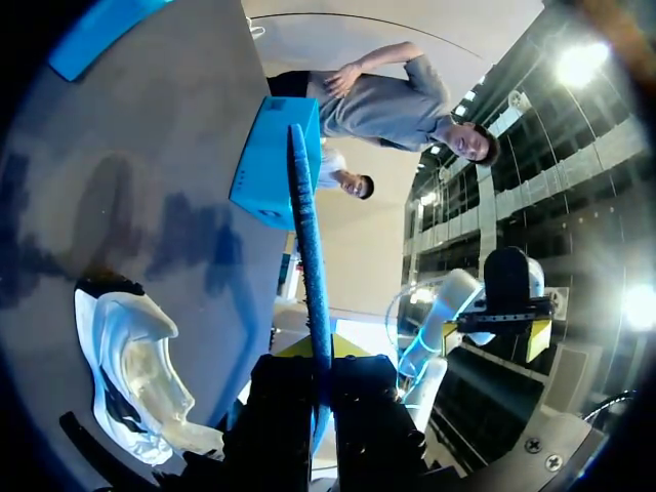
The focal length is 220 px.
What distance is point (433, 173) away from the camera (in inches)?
220.73

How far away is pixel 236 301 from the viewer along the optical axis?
575 millimetres

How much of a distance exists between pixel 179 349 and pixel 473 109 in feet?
19.535

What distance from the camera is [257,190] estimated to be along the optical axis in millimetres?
431

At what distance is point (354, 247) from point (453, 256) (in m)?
3.605

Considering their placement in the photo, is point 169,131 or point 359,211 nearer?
point 169,131

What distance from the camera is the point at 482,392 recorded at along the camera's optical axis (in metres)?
2.663

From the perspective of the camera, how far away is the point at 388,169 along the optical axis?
242.2 cm

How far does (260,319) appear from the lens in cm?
86.6

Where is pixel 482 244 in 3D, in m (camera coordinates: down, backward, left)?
(-0.132, -3.658, -3.238)

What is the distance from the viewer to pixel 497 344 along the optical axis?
2844mm

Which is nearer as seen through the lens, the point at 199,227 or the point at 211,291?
the point at 199,227

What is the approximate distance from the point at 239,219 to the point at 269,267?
1.276 feet

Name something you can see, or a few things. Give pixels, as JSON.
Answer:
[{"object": "blue insole", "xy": [309, 236]}, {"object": "white shoe", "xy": [134, 370]}]

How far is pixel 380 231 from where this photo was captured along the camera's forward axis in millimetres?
2653

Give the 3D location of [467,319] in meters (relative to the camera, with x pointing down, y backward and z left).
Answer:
(0.089, -0.228, -0.184)

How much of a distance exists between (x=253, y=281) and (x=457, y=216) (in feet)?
17.371

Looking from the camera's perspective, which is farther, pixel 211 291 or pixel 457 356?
pixel 457 356
